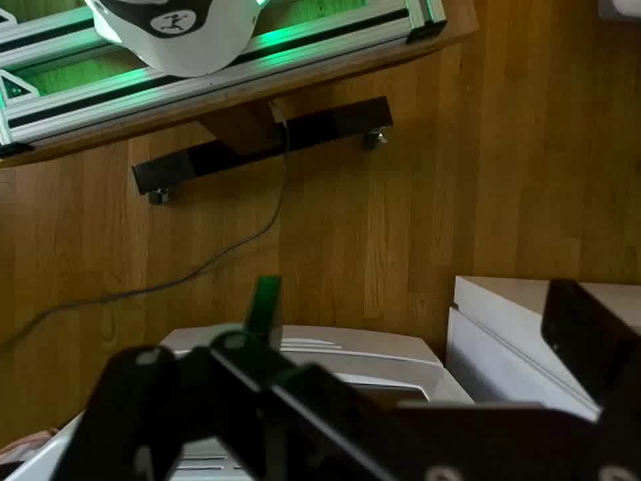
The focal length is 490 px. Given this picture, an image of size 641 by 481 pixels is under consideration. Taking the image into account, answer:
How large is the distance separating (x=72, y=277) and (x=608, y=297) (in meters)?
1.252

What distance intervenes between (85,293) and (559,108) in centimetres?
129.8

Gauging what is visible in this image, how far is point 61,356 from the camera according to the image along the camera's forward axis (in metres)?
1.269

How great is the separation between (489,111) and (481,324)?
0.555 meters

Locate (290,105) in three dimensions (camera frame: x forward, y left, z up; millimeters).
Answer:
(1231, 76, 340)

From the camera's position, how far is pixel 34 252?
49.10 inches

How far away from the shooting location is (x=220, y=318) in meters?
1.263

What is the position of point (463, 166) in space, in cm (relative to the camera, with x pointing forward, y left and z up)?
(124.9, -36.4, 18.9)

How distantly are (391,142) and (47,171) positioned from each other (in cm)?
87.2

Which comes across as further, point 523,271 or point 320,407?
point 523,271

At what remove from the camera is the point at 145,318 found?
1.261m

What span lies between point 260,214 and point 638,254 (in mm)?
976

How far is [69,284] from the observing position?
1254 millimetres

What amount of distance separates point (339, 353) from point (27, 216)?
34.29 inches

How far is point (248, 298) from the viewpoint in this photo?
1260 mm

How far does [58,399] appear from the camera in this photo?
128.0 cm

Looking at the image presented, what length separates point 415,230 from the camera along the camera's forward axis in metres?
1.255

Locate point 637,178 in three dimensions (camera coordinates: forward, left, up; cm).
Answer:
(125.9, -81.1, 16.0)

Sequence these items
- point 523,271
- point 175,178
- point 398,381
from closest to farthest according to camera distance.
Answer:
point 398,381, point 175,178, point 523,271

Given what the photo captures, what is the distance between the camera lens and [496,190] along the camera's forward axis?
49.32 inches

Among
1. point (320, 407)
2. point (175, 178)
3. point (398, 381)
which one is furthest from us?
point (175, 178)

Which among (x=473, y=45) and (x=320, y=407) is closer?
(x=320, y=407)

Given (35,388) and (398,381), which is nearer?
(398,381)
